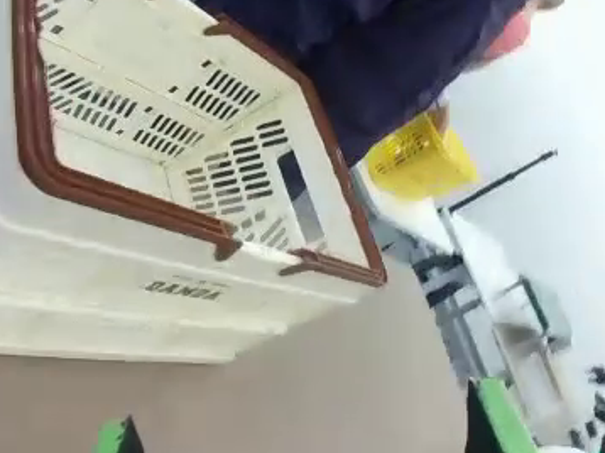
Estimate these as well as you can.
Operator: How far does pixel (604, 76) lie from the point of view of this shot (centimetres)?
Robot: 329.7 centimetres.
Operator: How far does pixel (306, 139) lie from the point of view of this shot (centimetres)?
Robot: 62.5 centimetres.
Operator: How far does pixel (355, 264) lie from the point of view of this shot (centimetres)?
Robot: 53.5 centimetres.
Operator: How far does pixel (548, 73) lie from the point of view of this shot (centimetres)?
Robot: 348.4 centimetres.
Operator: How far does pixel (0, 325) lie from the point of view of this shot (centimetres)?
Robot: 39.3 centimetres.
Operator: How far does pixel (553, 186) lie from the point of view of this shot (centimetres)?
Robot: 343.1 centimetres.
